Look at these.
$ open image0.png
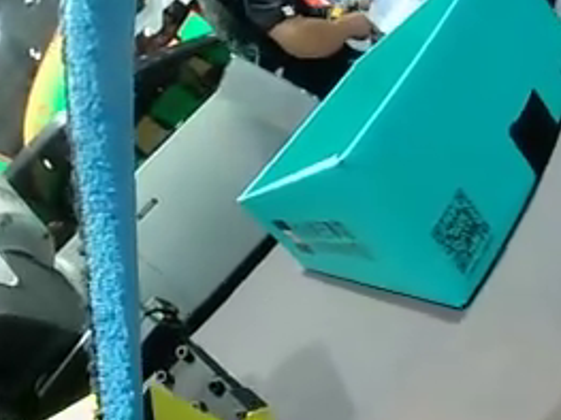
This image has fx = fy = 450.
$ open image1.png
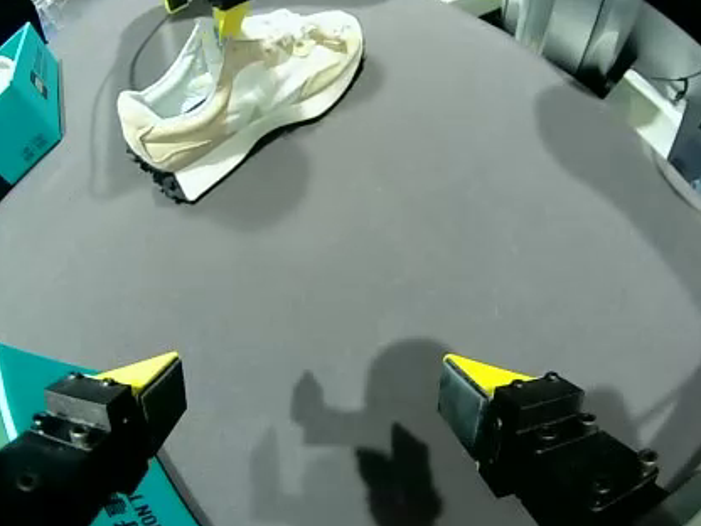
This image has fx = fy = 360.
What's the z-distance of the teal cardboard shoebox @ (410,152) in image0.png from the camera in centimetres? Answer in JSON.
{"answer_cm": 28.9}
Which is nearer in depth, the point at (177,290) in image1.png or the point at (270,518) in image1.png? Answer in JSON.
{"answer": "point at (270,518) in image1.png"}
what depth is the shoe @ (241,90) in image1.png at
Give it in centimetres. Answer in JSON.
{"answer_cm": 27.5}
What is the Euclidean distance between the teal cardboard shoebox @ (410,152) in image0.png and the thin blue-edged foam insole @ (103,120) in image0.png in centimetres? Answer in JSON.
{"answer_cm": 25.8}
